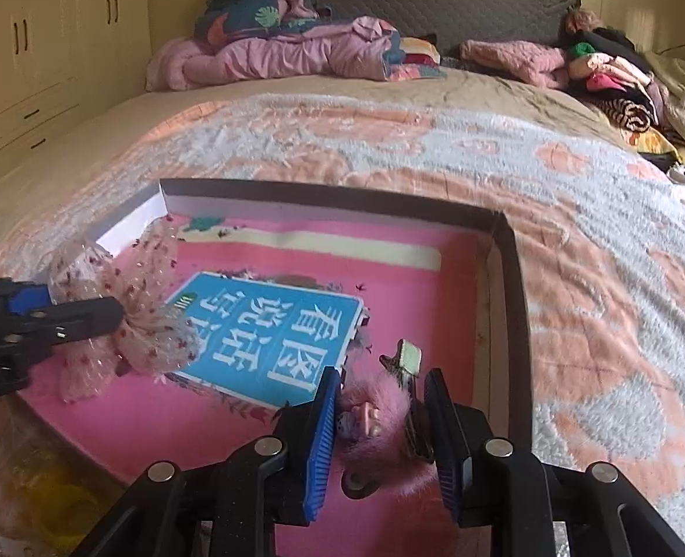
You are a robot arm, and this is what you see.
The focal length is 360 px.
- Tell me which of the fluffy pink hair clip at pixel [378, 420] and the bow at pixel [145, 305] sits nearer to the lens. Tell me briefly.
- The fluffy pink hair clip, I think.
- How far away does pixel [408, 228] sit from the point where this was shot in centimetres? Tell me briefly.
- I'd estimate 25.4 cm.
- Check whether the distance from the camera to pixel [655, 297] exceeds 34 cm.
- No
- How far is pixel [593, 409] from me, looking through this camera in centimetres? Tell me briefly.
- Close to 13.8 cm.
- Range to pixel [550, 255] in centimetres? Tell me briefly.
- Pixel [550, 255] sits about 24.4 cm away.
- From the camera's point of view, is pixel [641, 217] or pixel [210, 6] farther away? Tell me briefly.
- Probably pixel [210, 6].
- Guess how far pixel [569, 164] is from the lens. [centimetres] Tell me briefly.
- It's 42.9 cm away.
